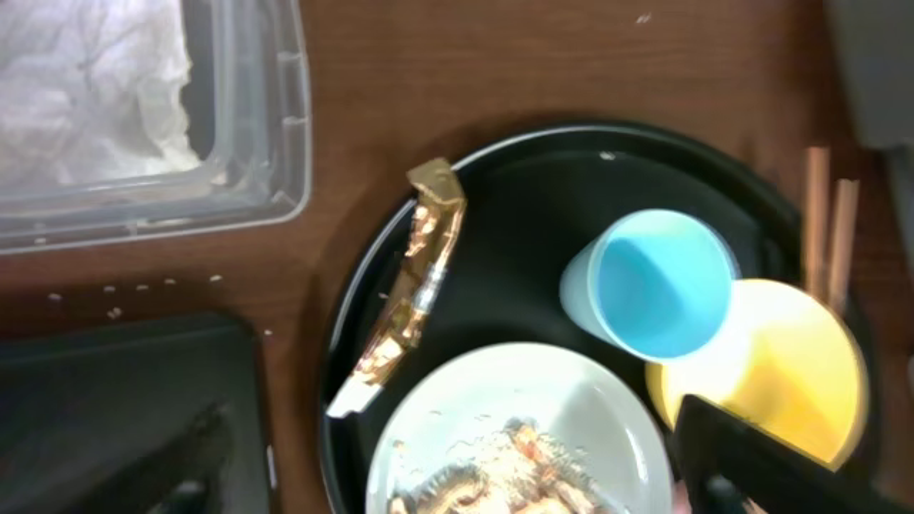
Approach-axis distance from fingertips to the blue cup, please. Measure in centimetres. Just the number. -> 18.5
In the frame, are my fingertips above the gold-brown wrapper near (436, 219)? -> no
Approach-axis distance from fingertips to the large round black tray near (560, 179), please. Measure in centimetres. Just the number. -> 24.6
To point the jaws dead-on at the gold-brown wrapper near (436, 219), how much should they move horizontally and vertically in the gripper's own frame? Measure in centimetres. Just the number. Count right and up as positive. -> -1.4, -3.0
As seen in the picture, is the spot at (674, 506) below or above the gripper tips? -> below
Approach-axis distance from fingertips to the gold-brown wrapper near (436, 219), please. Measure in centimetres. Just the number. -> 19.1
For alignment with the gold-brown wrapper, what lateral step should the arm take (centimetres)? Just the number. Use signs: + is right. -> -1.4
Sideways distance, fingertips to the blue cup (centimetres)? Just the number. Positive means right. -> 12.0
